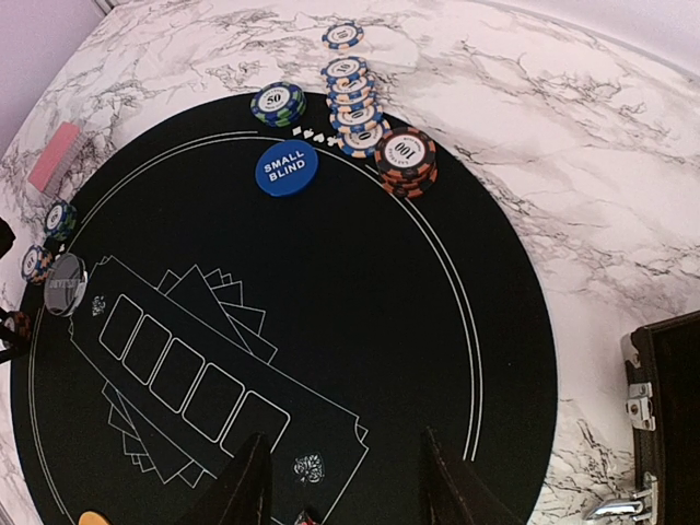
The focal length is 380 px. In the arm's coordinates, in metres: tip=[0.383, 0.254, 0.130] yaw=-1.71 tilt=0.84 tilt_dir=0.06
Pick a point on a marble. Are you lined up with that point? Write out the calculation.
Marble: pixel (576, 128)
Going straight down, the gripper lands at: (388, 422)
Gap right in the image ≈ 0.157 m
Gap up in the image ≈ 0.190 m
Image right, in the arm's axes = (cos(yaw), sin(yaw)) = (cos(-1.71), sin(-1.71)) = (-0.139, -0.990)
Image up, in the arm's axes = (-sin(yaw), cos(yaw)) = (0.990, -0.139)
Move = gap right × image right + gap up × image up = 0.157 × (-0.139, -0.990) + 0.190 × (0.990, -0.139) = (0.166, -0.182) m
New position = tip + move = (0.383, 0.254) + (0.166, -0.182) = (0.549, 0.072) m
Length of the move = √(0.166² + (-0.182)²) = 0.246 m
Lined up (within 0.02 m)? 0.246 ≥ 0.02, so no
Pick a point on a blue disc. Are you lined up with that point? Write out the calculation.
Blue disc: pixel (286, 170)
Going straight down, the gripper lands at: (388, 422)
Gap right in the image ≈ -0.065 m
Gap up in the image ≈ 0.172 m
Image right, in the arm's axes = (cos(yaw), sin(yaw)) = (cos(-1.71), sin(-1.71)) = (-0.139, -0.990)
Image up, in the arm's axes = (-sin(yaw), cos(yaw)) = (0.990, -0.139)
Move = gap right × image right + gap up × image up = -0.065 × (-0.139, -0.990) + 0.172 × (0.990, -0.139) = (0.179, 0.040) m
New position = tip + move = (0.383, 0.254) + (0.179, 0.040) = (0.562, 0.294) m
Length of the move = √(0.179² + 0.040²) = 0.183 m
Lined up (within 0.02 m)? 0.183 ≥ 0.02, so no
